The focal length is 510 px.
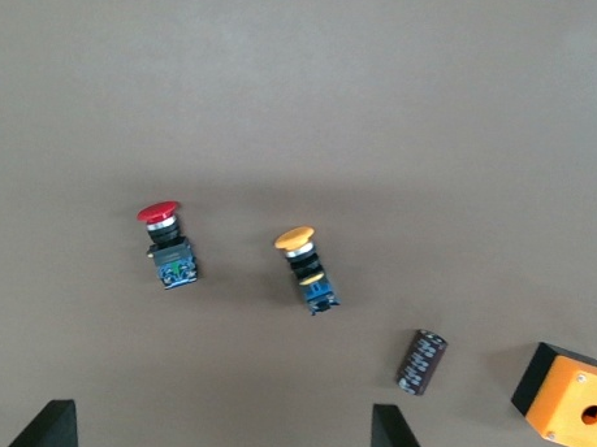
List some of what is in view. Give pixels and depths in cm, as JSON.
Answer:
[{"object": "small black capacitor", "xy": [423, 361], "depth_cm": 51.0}, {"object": "red-capped button", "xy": [165, 242], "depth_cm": 46.2}, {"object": "orange-capped button", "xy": [305, 264], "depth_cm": 47.6}, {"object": "orange box", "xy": [578, 398], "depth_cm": 49.2}]

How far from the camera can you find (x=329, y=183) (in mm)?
488

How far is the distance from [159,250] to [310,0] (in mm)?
263

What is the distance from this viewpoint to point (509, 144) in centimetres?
49.5

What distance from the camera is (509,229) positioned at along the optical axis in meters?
0.514

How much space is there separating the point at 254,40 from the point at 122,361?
1.132 ft

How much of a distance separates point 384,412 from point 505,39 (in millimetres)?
429

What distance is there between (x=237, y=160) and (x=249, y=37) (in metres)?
0.111

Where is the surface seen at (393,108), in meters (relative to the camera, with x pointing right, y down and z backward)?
(0.087, -0.107, -0.478)

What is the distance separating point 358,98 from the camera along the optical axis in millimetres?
473

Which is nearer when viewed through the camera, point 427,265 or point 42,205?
point 42,205

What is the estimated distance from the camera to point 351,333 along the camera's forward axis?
52.4cm

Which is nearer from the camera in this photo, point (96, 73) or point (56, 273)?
point (96, 73)

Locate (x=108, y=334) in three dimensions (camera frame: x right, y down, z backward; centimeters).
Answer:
(-19.5, 11.4, -50.2)

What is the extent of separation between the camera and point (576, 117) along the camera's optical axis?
1.624 ft

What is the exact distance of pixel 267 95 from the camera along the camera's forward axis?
1.527 ft

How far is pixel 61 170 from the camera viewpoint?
46.3 cm

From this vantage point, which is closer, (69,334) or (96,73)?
(96,73)
